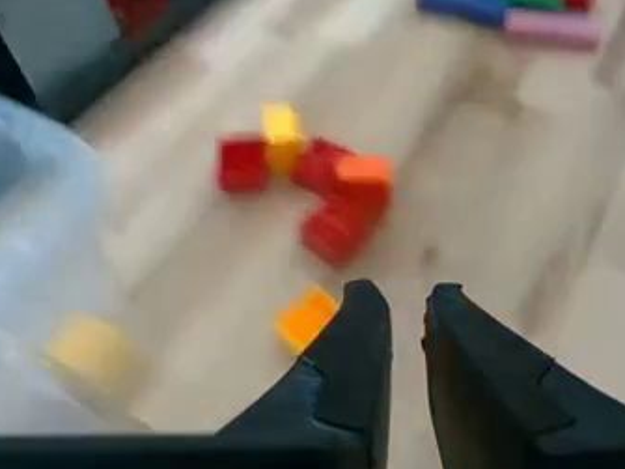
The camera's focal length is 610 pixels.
**depth of the spot at pixel (x=437, y=184)
A. 15.6 inches
B. 7.2 inches**
A.

**At what distance from the camera does the spot at pixel (x=178, y=221) appear?
A. 7.2 inches
B. 34.0 inches
C. 15.7 inches
D. 73.7 inches**
C.

**Need the closer of the spot at pixel (x=469, y=135) and the spot at pixel (x=17, y=133) to the camera.
A. the spot at pixel (x=17, y=133)
B. the spot at pixel (x=469, y=135)**
A.

